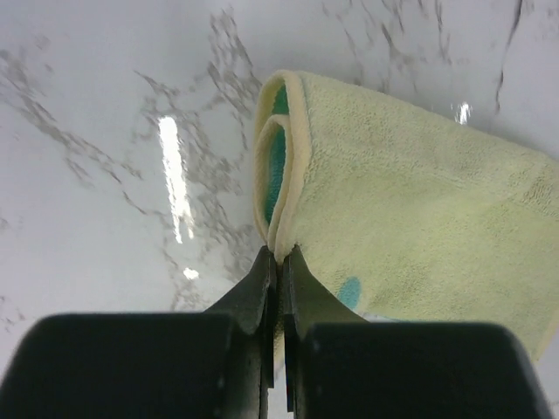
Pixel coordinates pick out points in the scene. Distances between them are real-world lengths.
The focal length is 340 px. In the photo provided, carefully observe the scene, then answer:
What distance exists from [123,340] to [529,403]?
0.037 metres

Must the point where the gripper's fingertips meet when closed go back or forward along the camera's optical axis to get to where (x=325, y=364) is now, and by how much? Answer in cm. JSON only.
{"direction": "back", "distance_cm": 11.7}

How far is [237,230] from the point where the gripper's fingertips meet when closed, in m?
0.065

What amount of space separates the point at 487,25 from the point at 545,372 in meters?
0.283

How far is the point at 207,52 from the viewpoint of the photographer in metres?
0.170

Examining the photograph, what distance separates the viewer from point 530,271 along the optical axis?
0.728ft

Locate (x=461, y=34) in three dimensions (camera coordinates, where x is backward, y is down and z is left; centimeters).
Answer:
(-18.0, -9.4, -9.4)

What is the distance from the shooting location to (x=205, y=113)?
0.181 meters

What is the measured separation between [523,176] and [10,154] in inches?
10.93

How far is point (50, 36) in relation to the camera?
0.161 metres

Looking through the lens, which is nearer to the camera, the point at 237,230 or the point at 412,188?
the point at 412,188

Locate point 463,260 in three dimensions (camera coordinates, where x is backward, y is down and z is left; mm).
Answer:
(-207, 30, -109)

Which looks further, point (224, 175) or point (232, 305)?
point (224, 175)

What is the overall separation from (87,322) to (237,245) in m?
0.179

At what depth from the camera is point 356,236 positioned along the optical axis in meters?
0.168

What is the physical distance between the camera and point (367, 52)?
178 millimetres

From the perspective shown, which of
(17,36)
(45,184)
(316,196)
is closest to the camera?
(316,196)

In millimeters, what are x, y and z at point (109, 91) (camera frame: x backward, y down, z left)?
(-172, -61, 89)

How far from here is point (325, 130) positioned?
13.3cm

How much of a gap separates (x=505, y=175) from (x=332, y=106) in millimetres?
115

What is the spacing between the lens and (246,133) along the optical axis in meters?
0.187

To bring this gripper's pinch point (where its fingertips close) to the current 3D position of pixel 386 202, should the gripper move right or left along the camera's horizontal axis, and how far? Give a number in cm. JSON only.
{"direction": "right", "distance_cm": 5.0}

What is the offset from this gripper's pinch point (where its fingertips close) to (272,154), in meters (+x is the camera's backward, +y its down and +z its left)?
(-0.002, -0.044, 0.003)

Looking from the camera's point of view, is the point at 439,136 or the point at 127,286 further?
the point at 127,286

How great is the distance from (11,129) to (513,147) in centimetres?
26.7

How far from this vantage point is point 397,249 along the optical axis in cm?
18.8

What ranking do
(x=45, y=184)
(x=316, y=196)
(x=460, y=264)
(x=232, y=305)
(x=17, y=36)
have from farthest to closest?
(x=460, y=264) > (x=45, y=184) > (x=17, y=36) > (x=316, y=196) > (x=232, y=305)
